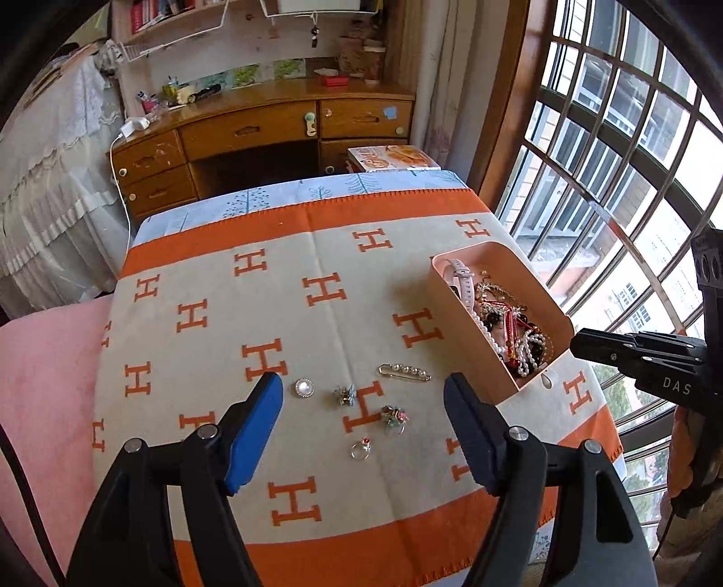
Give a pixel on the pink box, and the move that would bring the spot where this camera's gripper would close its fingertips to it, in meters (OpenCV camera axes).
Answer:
(469, 333), offset (0.114, -0.006, 0.142)

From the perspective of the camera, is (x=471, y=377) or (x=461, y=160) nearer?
(x=471, y=377)

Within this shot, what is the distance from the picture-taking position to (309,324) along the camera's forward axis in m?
0.305

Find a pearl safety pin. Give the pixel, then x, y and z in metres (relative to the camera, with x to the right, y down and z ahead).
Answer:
(404, 371), at (0.046, 0.066, 0.275)

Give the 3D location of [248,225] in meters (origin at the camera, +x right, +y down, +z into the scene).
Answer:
(-0.174, -0.125, 0.397)

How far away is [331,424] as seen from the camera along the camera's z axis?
0.803 ft

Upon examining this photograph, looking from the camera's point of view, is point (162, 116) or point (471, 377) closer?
point (471, 377)

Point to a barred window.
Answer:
(610,181)

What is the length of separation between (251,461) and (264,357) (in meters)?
0.218

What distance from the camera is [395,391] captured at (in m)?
0.266

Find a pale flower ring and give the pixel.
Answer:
(346,395)

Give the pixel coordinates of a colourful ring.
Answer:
(394, 416)

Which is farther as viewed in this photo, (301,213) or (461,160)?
(461,160)

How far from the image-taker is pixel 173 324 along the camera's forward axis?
0.294 metres

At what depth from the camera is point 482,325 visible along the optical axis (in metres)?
0.276

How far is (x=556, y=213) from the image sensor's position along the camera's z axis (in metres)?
0.608

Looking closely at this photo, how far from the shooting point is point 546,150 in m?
0.589

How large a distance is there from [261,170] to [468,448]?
1.177m

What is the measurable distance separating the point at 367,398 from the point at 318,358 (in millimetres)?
65

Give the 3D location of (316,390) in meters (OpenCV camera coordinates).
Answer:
(-0.042, 0.083, 0.263)

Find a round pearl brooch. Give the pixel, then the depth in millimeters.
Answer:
(303, 387), 261 millimeters

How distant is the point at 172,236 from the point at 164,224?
0.059 meters

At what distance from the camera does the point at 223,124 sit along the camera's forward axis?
2.308 ft
